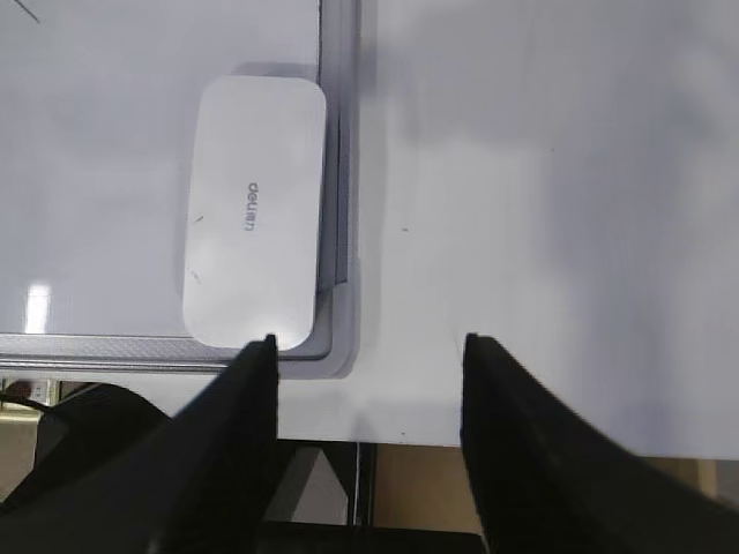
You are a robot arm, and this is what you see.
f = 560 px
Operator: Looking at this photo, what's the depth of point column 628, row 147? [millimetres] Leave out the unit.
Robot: 298
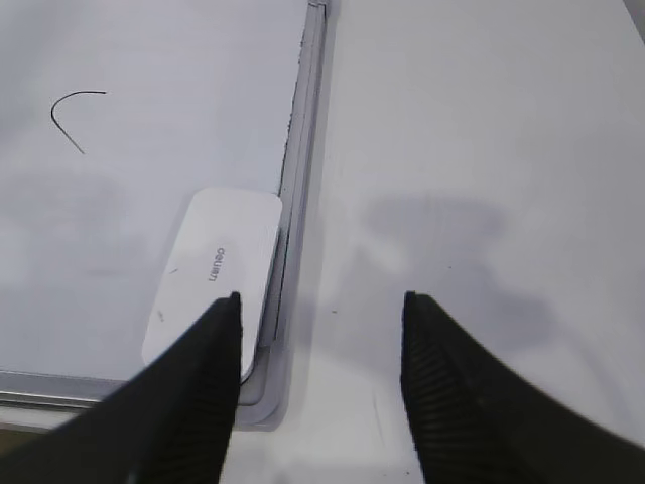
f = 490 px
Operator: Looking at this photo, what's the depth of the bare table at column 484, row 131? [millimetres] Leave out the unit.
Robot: 421
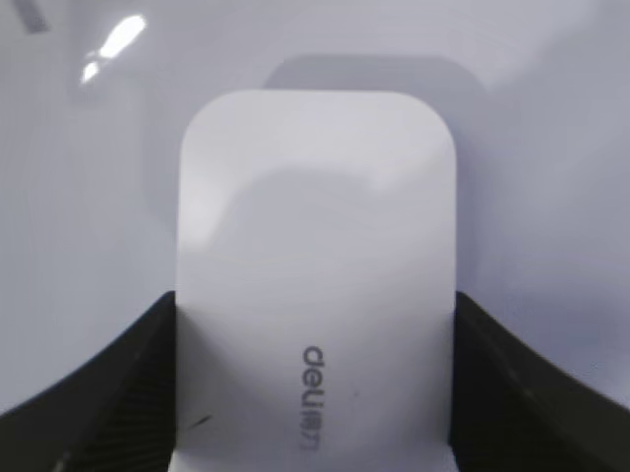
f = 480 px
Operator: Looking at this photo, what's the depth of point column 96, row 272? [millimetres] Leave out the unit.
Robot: 141
